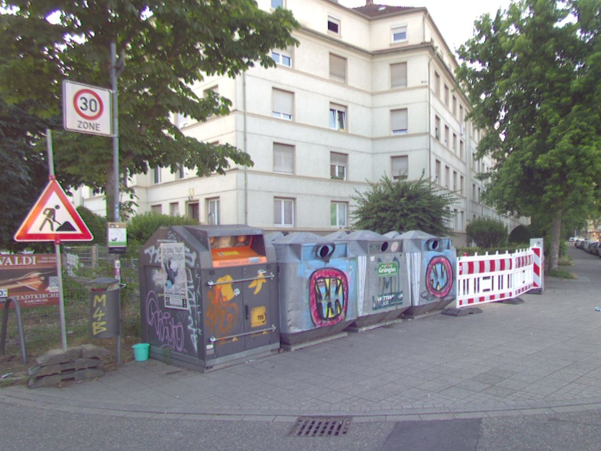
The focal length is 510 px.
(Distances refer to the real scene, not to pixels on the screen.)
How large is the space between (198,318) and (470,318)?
5.11m

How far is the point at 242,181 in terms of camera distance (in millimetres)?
27862

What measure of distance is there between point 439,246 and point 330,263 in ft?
10.4

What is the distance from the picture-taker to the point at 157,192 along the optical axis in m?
34.6

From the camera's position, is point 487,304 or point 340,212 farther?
point 340,212

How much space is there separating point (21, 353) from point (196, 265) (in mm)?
3080

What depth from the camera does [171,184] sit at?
33.2 m

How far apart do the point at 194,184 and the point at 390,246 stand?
23.2 metres

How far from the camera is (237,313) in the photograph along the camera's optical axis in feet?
21.8

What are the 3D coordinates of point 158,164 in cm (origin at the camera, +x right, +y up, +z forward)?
(-265, 112, 1010)

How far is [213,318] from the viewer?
6.36m

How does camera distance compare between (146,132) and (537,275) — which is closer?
(146,132)

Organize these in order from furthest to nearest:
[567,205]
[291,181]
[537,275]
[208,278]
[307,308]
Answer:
1. [291,181]
2. [567,205]
3. [537,275]
4. [307,308]
5. [208,278]

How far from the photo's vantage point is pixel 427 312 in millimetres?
9612

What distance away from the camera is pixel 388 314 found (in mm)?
8791

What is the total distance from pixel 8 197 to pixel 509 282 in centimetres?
1143

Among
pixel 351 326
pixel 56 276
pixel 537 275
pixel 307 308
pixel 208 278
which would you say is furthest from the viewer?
pixel 537 275

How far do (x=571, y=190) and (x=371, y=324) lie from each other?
50.6 feet

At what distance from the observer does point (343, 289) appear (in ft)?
25.2

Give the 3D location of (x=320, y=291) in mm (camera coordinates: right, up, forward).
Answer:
(302, -922, 7338)

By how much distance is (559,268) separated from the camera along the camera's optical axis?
748 inches

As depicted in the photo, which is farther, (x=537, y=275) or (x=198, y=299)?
(x=537, y=275)

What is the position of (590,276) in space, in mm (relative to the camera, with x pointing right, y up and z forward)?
(12124, -2054, 20274)
